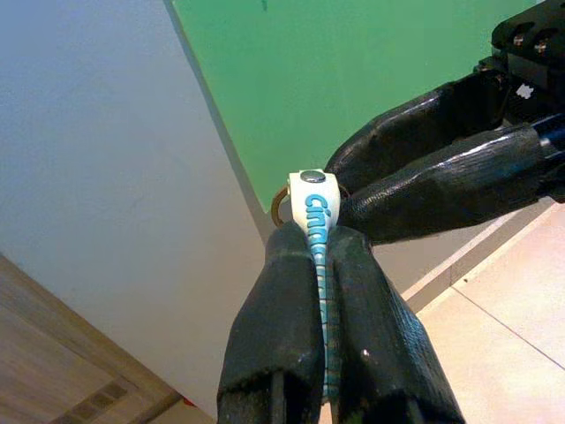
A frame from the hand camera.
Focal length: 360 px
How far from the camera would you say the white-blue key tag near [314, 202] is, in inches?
3.7 inches.
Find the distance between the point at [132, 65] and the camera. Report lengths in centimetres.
35.8 centimetres.
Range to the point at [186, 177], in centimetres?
45.0 centimetres.
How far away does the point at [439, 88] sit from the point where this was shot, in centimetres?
14.1 centimetres.
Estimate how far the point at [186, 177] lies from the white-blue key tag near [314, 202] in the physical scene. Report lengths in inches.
15.0 inches.
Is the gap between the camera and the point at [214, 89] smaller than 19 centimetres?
No.
